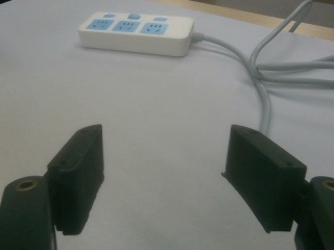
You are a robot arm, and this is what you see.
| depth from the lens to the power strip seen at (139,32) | 31.3 cm |
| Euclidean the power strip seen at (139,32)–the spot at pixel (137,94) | 10.2 cm |
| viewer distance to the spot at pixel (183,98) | 26.6 cm |
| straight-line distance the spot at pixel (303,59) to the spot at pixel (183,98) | 18.1 cm |
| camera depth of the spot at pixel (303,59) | 32.0 cm |
